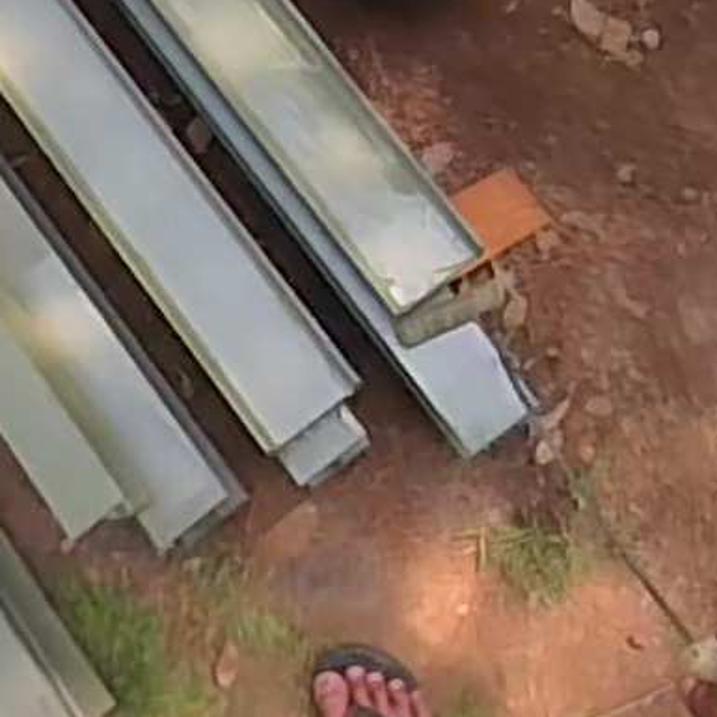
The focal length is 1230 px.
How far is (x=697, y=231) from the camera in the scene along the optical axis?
4.388 feet

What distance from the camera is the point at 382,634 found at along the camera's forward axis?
4.316 ft

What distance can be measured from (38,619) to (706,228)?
0.80 metres

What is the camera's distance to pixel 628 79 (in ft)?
4.50

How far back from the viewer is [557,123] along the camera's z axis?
53.86 inches

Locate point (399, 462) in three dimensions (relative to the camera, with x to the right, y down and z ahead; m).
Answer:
(0.044, 0.106, 1.316)

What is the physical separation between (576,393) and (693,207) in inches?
9.66

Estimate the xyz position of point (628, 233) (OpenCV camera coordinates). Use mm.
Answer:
(298, -139, 1342)

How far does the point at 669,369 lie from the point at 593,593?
0.814ft

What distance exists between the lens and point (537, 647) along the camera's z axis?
131.3cm

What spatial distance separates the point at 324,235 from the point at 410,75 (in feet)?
1.11

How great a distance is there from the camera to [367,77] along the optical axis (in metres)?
1.38

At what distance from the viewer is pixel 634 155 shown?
138.9cm

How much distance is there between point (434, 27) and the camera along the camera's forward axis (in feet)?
4.54

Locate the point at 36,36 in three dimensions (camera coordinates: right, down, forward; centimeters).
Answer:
(-28.5, -28.6, 108.3)

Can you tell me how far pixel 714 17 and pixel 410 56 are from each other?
0.35 meters

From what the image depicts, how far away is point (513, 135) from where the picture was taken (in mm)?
1361
